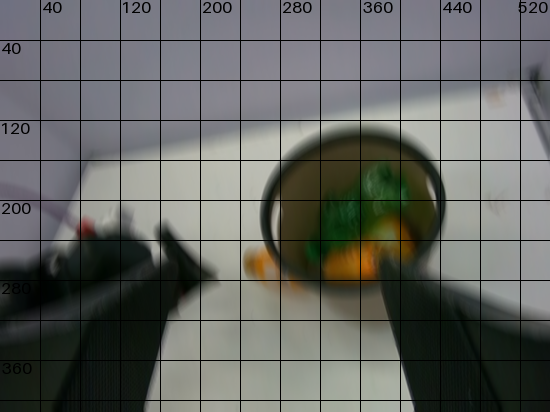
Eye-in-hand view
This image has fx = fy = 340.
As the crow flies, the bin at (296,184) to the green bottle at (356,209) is 8 cm.
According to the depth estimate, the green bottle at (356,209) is 39 cm from the camera.
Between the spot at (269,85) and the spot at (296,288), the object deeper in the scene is the spot at (269,85).
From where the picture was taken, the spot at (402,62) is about 67 cm away.
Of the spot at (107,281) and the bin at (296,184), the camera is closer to the spot at (107,281).
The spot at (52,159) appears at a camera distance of 94 cm.
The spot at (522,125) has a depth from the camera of 61 cm.
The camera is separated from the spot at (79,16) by 65 cm.
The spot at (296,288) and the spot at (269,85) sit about 45 cm from each other.
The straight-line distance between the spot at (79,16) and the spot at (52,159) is 45 cm.
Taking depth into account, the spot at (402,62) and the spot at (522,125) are 25 cm apart.
